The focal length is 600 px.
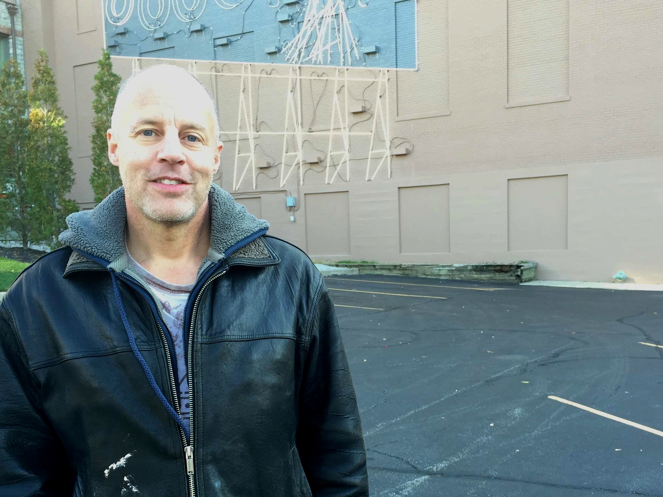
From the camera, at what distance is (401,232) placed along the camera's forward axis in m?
20.6

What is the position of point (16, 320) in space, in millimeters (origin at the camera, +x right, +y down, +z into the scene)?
(-895, 204, 1683)

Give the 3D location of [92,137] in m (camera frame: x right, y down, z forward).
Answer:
(-7.51, -3.48, 18.58)

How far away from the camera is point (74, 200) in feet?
60.0

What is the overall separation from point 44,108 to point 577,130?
662 inches

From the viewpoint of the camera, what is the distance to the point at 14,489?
1.68 m

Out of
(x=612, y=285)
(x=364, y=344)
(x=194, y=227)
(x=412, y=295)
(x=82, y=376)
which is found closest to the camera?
(x=82, y=376)

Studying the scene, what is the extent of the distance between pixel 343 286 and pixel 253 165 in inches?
328

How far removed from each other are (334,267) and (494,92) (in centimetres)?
766

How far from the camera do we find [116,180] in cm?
1878

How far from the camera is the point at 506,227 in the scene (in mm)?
18832

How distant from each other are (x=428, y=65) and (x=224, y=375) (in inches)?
763

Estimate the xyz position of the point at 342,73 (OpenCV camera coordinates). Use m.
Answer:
(0.40, -6.10, 20.77)

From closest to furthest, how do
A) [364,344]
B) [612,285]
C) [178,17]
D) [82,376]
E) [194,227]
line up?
1. [82,376]
2. [194,227]
3. [364,344]
4. [612,285]
5. [178,17]

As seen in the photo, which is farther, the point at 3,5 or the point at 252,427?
the point at 3,5

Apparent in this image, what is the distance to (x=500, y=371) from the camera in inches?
276

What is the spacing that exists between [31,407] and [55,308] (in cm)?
29

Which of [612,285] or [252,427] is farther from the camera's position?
[612,285]

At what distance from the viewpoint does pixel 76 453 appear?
1.67 metres

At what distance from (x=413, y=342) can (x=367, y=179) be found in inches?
505

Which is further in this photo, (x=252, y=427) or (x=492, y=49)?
(x=492, y=49)

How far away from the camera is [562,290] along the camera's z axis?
1574 centimetres

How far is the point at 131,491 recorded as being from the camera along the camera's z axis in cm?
164
